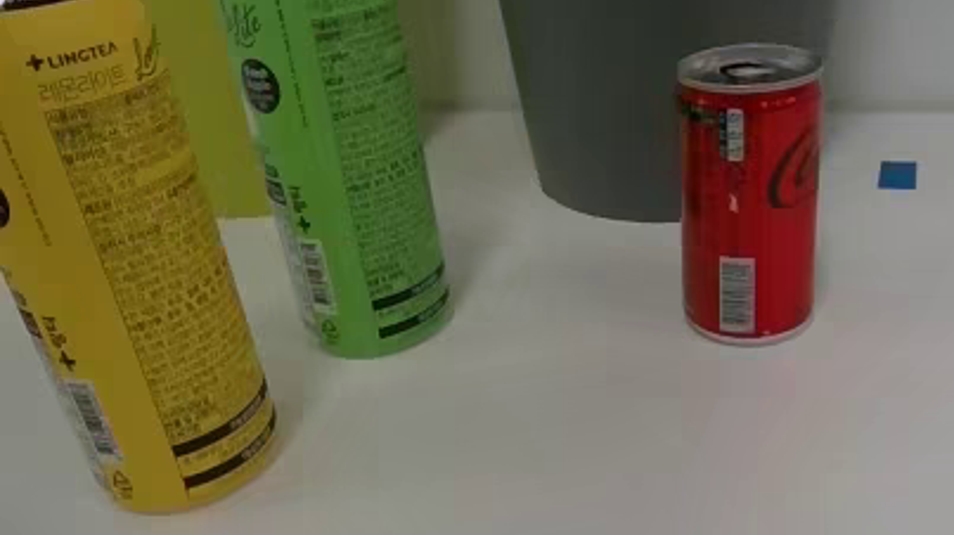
real length of the red can?
(1) 45 centimetres
(2) 6 centimetres
(3) 23 centimetres
(4) 11 centimetres
-> 4
What is the true 3D distance from the yellow-labelled plastic bottle at (x=107, y=235) to the green-label bottle at (x=318, y=55)?
(1) 36 centimetres
(2) 24 centimetres
(3) 10 centimetres
(4) 15 centimetres
-> 3
More than 2 centimetres wide: is that true of the red can?
(1) Yes
(2) No
-> 1
what is distance of the red can to the camera
(1) 21 centimetres
(2) 14 centimetres
(3) 32 centimetres
(4) 9 centimetres
-> 3
